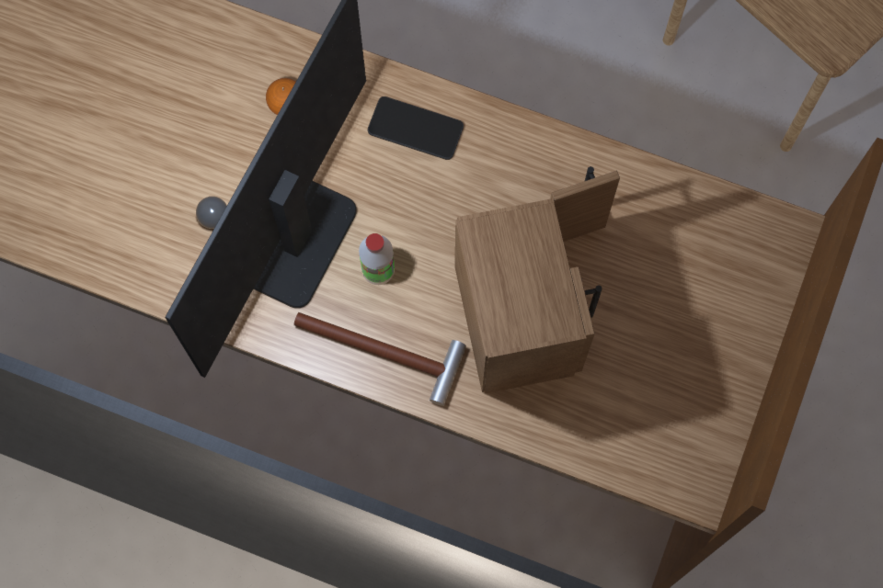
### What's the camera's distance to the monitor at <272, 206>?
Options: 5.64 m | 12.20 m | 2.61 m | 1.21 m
2.61 m

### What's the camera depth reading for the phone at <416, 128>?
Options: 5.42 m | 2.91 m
2.91 m

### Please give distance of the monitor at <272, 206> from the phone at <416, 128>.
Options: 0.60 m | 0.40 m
0.40 m

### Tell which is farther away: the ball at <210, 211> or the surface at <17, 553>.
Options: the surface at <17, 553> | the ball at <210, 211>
the surface at <17, 553>

